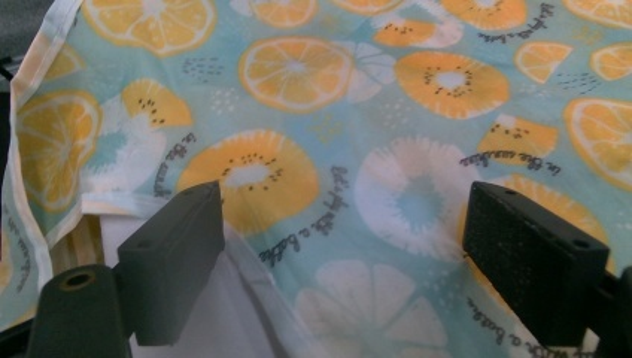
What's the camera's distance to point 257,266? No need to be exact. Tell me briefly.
Depth: 9 centimeters.
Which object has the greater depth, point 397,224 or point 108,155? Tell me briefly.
Point 108,155 lies farther out.
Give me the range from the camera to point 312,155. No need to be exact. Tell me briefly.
It's 11 centimeters away.
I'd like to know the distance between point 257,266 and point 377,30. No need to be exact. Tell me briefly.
It's about 13 centimeters.
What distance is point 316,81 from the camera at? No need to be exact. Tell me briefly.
That's 13 centimeters.
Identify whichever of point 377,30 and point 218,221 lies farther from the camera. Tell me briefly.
That would be point 377,30.
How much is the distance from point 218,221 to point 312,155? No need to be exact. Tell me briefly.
About 4 centimeters, straight-line.
